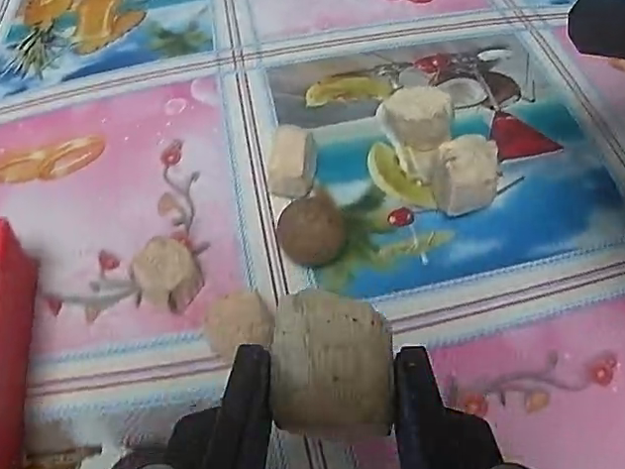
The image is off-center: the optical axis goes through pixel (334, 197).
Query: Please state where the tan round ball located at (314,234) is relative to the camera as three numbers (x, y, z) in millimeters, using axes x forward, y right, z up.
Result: [191, -6, -9]
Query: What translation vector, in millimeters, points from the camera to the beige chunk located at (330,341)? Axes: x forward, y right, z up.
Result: [112, 0, -25]
